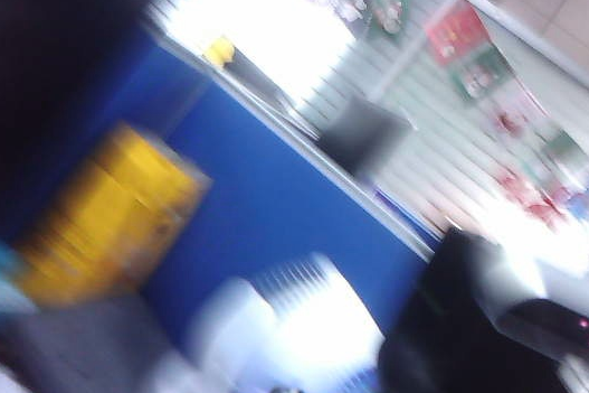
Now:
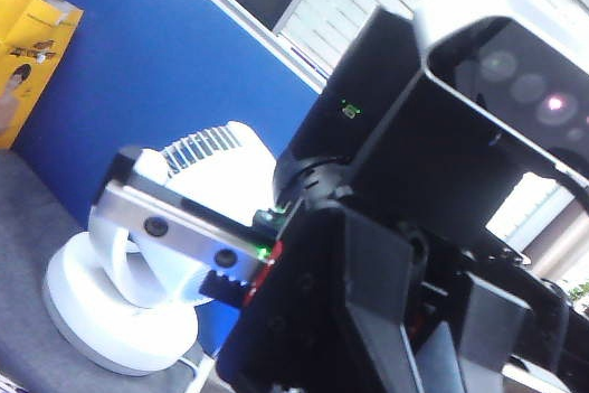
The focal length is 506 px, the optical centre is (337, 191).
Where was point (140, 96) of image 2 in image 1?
[251, 247]
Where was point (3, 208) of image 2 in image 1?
[133, 348]
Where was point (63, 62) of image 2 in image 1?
[191, 219]
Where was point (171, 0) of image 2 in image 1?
[282, 168]
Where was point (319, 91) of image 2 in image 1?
[408, 242]
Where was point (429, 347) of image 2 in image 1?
out of view
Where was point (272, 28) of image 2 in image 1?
[365, 186]
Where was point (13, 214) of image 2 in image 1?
[140, 353]
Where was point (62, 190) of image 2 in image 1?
[178, 330]
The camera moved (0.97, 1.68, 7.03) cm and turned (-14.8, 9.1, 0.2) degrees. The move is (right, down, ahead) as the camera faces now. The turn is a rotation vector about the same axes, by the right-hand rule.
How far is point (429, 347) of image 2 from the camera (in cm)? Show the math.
In image 1: out of view, so can't triangulate
Estimated depth ≈ 14.1 cm
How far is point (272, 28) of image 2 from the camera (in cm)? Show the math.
In image 1: (365, 186)
Lens distortion: small
Corrected for the turn = (365, 186) rotated by (14.8, -9.1, -0.2) degrees = (283, 51)
Disparity in y = 51 − 28 = 23 px
Pixels from centre = 51 − 191 = -140 px
Depth = (focal length × move down − pixels from centre × move ahead) / disparity = (506 × 1.68 − (-140) × 7.03) / 23 = (850.08 − (-984.2)) / 23 = 1834.28 / 23 = 79.8 cm
